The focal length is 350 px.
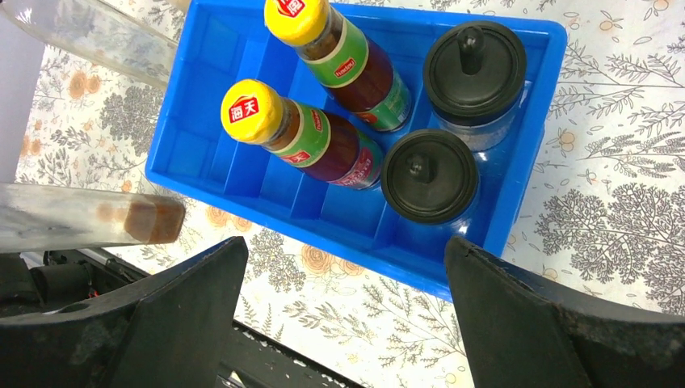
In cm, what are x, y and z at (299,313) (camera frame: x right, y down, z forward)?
(-5.1, 12.5, 37.9)

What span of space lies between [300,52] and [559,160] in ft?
0.768

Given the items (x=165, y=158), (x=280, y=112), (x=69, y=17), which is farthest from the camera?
(x=165, y=158)

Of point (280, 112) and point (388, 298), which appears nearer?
point (280, 112)

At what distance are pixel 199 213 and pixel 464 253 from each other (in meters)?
0.392

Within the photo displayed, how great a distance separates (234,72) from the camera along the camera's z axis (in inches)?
16.53

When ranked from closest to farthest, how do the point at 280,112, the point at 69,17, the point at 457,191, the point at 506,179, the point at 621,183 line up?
the point at 280,112
the point at 457,191
the point at 506,179
the point at 621,183
the point at 69,17

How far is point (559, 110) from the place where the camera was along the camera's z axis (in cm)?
29.6

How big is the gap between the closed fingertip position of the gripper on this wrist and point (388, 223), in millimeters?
160

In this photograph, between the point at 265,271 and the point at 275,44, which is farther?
the point at 265,271

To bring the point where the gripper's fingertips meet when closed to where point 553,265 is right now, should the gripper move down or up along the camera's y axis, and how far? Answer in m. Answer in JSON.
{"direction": "down", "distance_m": 0.038}

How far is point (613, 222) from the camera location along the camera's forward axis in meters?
0.276

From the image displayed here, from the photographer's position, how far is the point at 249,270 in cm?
40.7

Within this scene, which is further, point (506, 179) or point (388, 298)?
point (388, 298)

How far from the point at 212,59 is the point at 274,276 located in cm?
25.2

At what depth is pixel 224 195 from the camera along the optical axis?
34.5 cm

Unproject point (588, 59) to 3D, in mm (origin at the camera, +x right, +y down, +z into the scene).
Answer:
(204, -117, 291)

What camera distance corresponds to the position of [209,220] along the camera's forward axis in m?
0.435

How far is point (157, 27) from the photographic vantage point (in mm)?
495

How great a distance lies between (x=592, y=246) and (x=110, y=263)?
0.584 m

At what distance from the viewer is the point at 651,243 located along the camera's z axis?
0.266m

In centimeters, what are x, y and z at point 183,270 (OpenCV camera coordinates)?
(-4.6, 2.1, 9.9)

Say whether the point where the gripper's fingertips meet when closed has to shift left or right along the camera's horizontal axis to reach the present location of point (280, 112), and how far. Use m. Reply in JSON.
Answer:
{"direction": "left", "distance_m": 0.033}

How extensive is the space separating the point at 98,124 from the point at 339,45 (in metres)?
0.504

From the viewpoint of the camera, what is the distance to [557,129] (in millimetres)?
296

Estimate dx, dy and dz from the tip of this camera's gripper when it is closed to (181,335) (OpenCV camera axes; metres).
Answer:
(-0.042, 0.018, -0.059)

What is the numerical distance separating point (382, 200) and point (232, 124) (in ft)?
0.633
